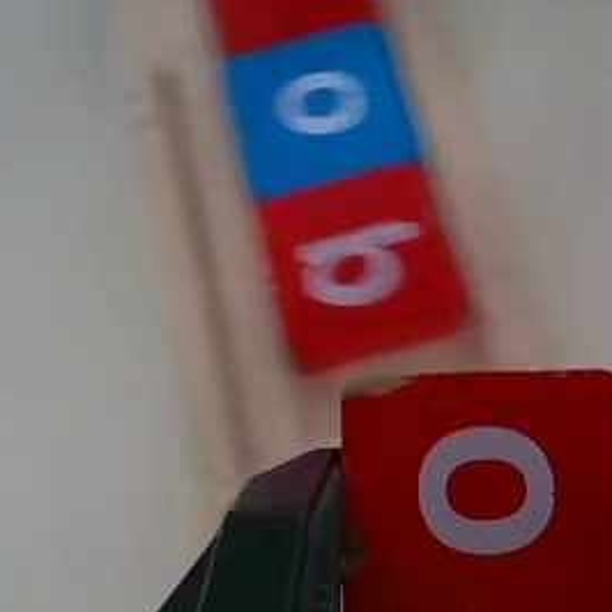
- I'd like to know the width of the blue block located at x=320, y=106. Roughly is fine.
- 3 centimetres
